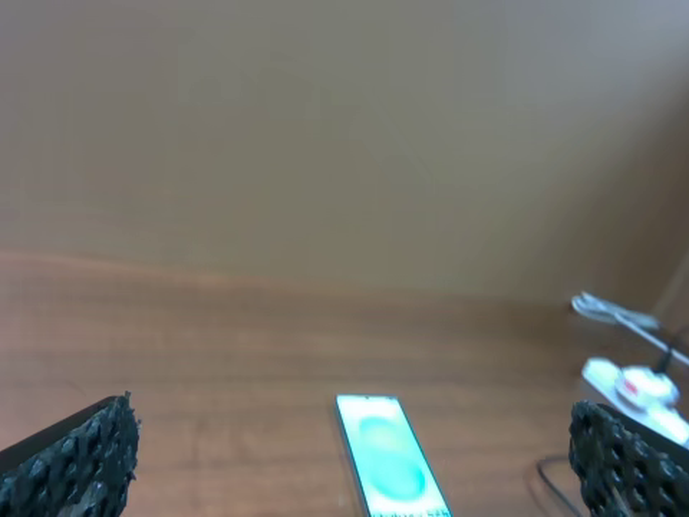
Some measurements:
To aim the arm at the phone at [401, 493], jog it 31 mm to the right and 259 mm down.
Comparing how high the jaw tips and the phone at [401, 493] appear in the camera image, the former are higher.
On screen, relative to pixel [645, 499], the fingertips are higher.
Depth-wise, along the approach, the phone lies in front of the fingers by 180 mm.
